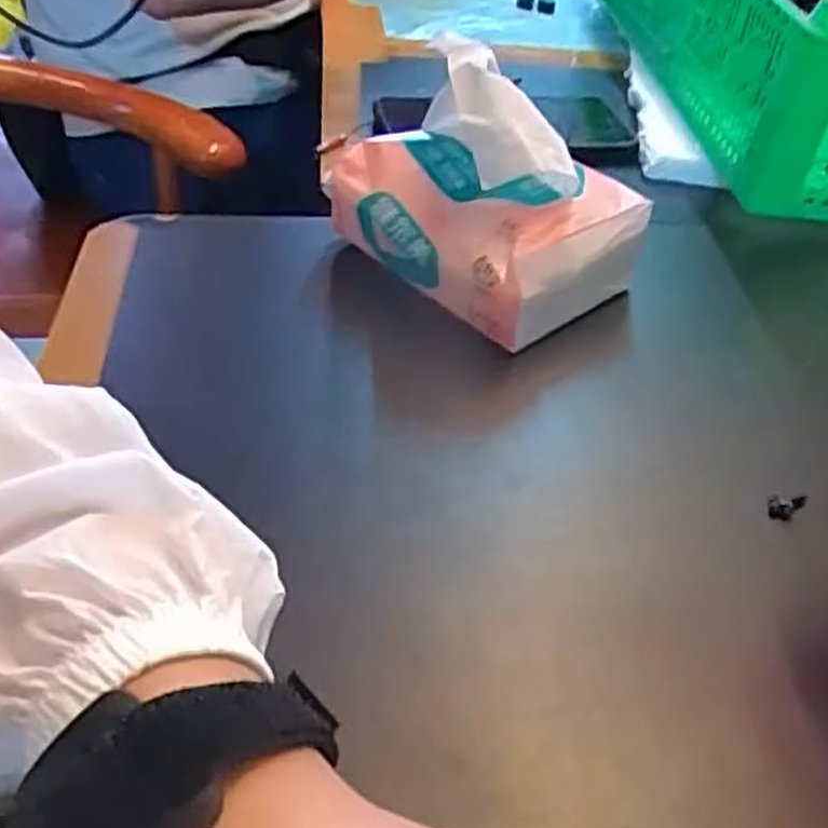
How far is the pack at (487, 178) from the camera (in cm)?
42.9
